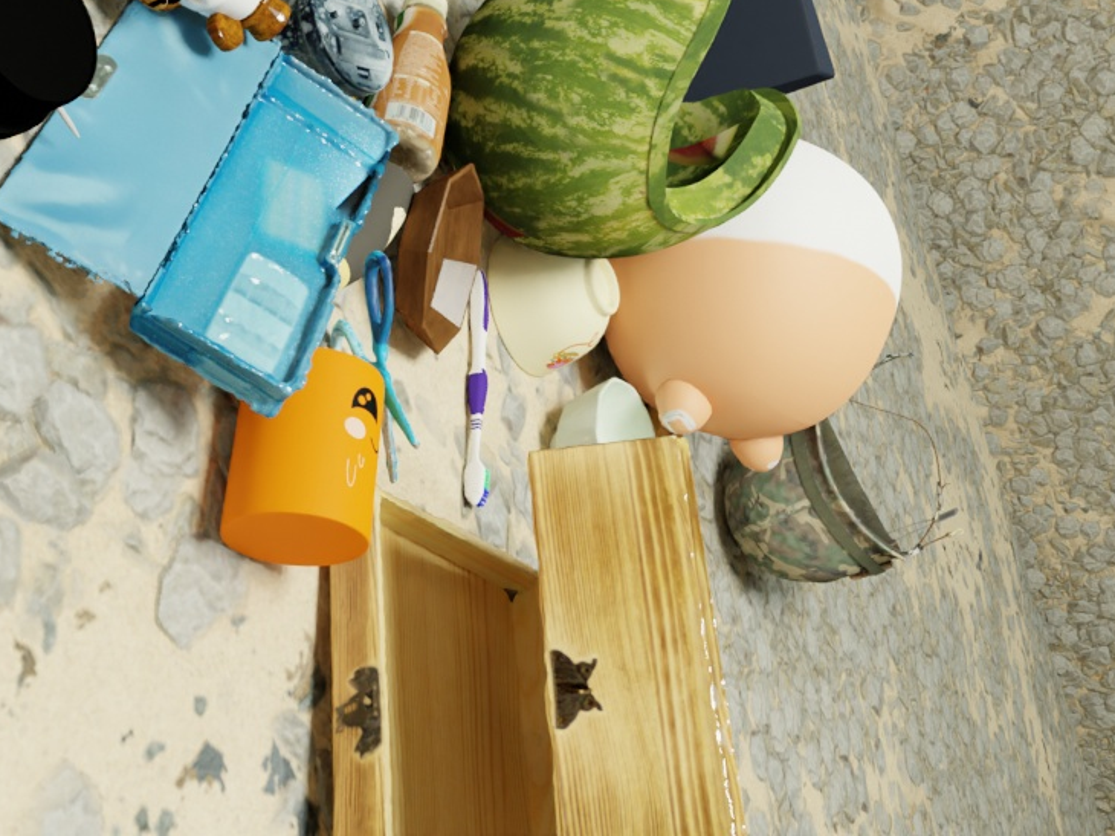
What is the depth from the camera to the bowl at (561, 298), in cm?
111.4
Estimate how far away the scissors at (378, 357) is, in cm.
80.8
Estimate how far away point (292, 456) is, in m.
0.733
